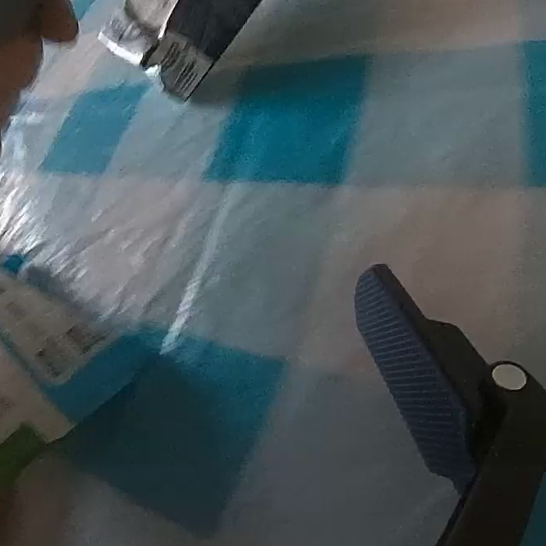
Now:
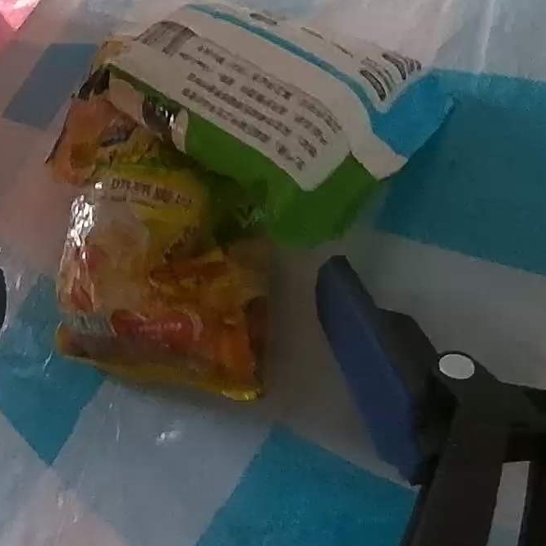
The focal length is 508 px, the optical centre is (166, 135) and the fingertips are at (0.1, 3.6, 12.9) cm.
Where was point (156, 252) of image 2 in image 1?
out of view
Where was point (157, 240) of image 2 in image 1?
out of view
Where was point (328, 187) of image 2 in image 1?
[2, 449]
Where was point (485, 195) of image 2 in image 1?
[153, 451]
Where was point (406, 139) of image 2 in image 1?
[83, 404]
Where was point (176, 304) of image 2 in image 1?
out of view
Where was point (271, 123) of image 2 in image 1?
out of view
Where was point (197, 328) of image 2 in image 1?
out of view
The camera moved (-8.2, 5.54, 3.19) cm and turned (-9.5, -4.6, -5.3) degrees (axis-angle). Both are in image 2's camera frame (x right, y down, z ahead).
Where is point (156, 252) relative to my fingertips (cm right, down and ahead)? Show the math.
Same point in image 1: out of view, so can't triangulate
Depth by eye ≈ 13.0 cm
Right of the camera = (x − centre x) × depth ÷ focal length = (156 − 166) × 13.0 ÷ 508 = -0.3 cm
Down from the camera = (y − centre y) × depth ÷ focal length = (252 − 135) × 13.0 ÷ 508 = 3.0 cm
Offset = (right, down, depth) − fingertips = (-0.3, 3.0, 13.0) − (0.1, 3.6, 12.9) = (-0.4, -0.6, 0.1) cm
Would closing now pinch that exact spot? yes
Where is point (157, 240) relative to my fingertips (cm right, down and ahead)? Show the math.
Same point in image 1: out of view, so can't triangulate
Depth by eye ≈ 13.2 cm
Right of the camera = (x − centre x) × depth ÷ focal length = (157 − 166) × 13.2 ÷ 508 = -0.2 cm
Down from the camera = (y − centre y) × depth ÷ focal length = (240 − 135) × 13.2 ÷ 508 = 2.7 cm
Offset = (right, down, depth) − fingertips = (-0.2, 2.7, 13.2) − (0.1, 3.6, 12.9) = (-0.3, -0.9, 0.3) cm
Would closing now pinch that exact spot? yes
